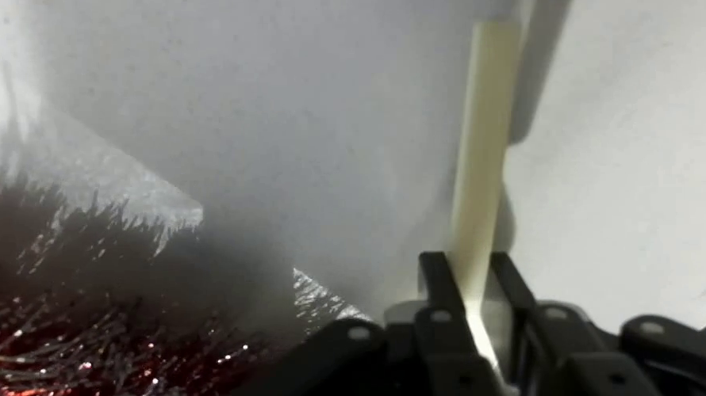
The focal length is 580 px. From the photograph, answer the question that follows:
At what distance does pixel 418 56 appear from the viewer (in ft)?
0.45

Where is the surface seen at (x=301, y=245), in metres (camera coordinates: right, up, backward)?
(-0.015, -0.014, -0.173)

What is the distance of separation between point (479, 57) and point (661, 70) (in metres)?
0.05

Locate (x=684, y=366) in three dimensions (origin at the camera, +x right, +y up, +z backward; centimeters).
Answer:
(6.3, -3.2, -10.8)

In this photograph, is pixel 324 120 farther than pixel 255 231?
No

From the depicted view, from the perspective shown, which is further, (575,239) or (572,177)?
(575,239)

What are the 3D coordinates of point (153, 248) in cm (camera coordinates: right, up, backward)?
(-5.7, -1.4, -16.6)

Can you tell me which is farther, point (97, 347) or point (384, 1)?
point (97, 347)

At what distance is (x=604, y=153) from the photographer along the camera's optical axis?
166 millimetres

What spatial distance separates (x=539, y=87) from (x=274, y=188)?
0.241 feet

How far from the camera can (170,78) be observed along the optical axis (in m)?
0.13

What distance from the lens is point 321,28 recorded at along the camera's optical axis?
0.419ft

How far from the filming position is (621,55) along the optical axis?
5.66 inches

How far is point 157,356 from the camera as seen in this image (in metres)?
0.18

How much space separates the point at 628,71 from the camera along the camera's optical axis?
148 mm

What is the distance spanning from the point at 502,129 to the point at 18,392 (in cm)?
14.3

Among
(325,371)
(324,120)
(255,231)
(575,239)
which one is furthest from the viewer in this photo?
(575,239)

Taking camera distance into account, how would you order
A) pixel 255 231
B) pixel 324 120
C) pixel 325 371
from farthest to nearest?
pixel 255 231 > pixel 324 120 > pixel 325 371

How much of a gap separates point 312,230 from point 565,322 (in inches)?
3.01

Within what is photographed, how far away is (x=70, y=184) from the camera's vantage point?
0.15 meters

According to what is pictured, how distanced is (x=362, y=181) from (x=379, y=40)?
0.04 m

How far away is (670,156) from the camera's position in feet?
0.56

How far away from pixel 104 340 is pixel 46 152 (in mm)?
62
